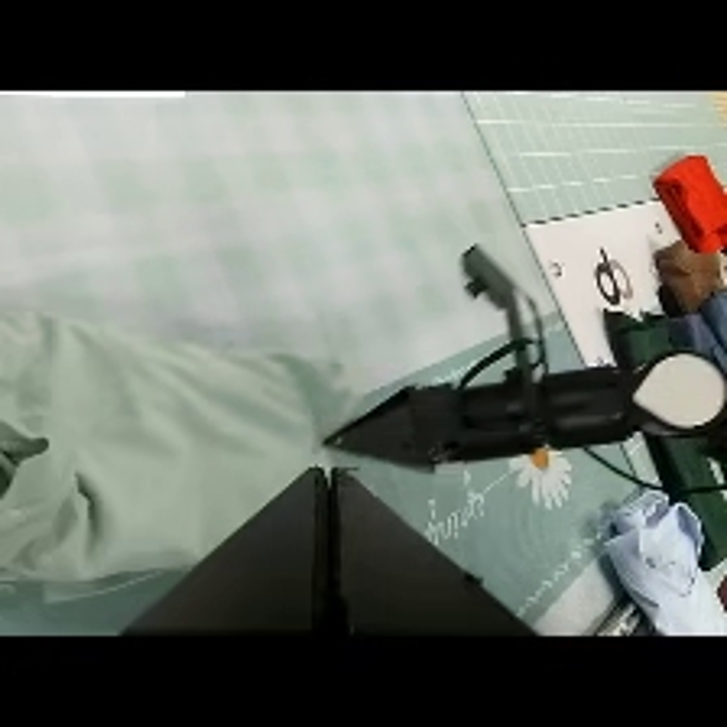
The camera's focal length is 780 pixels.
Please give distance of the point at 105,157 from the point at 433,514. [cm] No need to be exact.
Approximately 40 cm.

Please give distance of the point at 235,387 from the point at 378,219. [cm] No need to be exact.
Approximately 28 cm.

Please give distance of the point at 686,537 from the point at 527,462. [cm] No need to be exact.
Approximately 27 cm.

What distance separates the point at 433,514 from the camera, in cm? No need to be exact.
Roughly 69 cm.

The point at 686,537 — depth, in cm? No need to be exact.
It's roughly 94 cm from the lens.

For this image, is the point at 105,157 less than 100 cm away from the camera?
yes

